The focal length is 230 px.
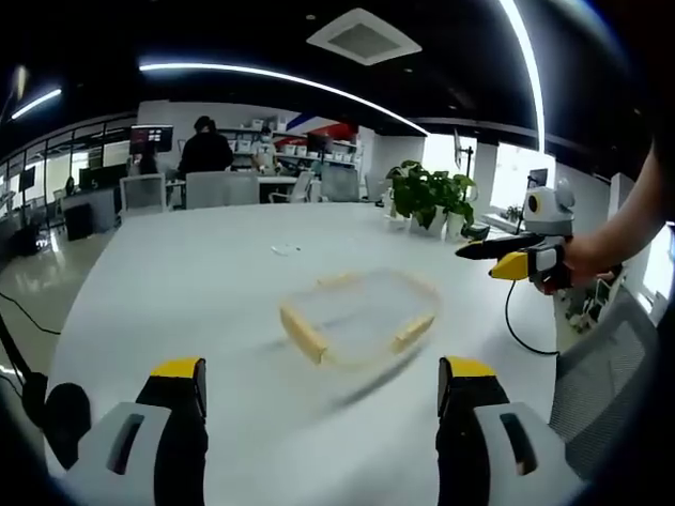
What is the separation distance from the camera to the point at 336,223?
2.759 ft

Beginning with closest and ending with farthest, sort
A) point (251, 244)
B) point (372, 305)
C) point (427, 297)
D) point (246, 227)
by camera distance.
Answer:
1. point (427, 297)
2. point (372, 305)
3. point (251, 244)
4. point (246, 227)

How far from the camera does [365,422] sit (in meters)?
0.161

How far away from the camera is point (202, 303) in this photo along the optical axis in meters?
0.286

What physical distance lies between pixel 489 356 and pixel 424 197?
0.643 m

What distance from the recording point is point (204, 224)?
65.5cm

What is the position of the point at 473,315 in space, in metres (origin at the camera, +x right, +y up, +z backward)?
(0.245, -0.111, -0.344)

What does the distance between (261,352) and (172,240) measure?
0.466 m

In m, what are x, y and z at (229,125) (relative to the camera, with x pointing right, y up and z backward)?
(-2.508, 2.991, -4.261)

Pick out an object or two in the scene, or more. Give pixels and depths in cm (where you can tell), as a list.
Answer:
- clear plastic food container (358,319)
- person (204,151): 182.9 cm
- potted green plant (426,195): 76.5 cm
- white table (189,285): 32.2 cm
- black cable (508,319)

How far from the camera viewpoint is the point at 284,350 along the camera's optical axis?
237 millimetres

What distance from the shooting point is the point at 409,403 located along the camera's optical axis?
18.1cm

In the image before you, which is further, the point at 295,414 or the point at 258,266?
the point at 258,266

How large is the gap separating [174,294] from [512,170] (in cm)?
635.8

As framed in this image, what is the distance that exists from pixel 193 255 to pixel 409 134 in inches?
273.29

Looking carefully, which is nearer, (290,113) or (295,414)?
(295,414)

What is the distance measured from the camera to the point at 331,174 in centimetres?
258.7

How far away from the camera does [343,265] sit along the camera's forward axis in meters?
0.483
